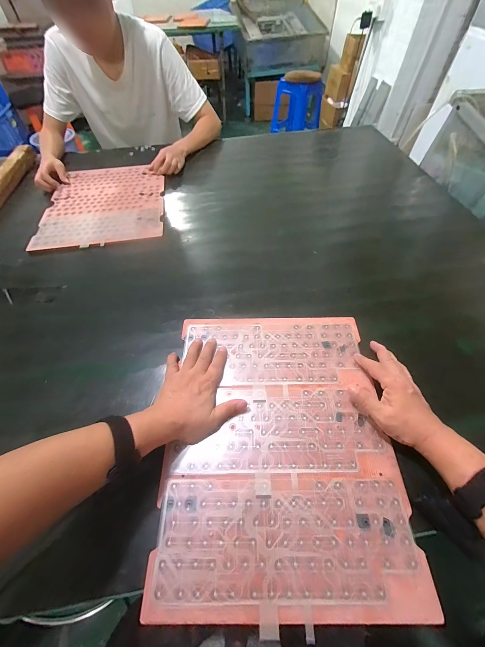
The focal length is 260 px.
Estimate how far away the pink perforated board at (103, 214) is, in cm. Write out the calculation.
Opposite edges: (27, 245), (162, 234)
Physical size ≈ 39.3 cm
Size in pixels = √((162 − 27)² + (245 − 234)²) = 135 px
Distance = focal length × physical size ÷ size in pixels = 260 × 39.3 ÷ 135 = 75.7 cm
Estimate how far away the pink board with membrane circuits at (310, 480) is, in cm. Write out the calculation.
Opposite edges: (308, 317), (308, 644)
Physical size ≈ 47.1 cm
Size in pixels = 644 − 317 = 327 px
Distance = focal length × physical size ÷ size in pixels = 260 × 47.1 ÷ 327 = 37.4 cm
